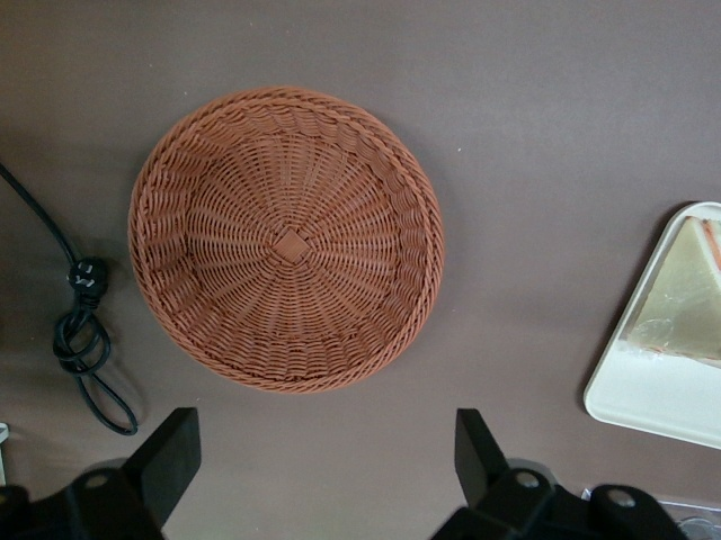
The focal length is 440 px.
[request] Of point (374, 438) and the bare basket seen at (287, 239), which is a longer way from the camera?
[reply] point (374, 438)
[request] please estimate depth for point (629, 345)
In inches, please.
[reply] 19.0
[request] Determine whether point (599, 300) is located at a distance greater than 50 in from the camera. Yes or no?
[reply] No
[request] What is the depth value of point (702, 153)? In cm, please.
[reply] 41.9
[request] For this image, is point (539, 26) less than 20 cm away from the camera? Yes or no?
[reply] No
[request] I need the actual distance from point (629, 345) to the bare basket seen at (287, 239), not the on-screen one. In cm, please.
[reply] 39.2
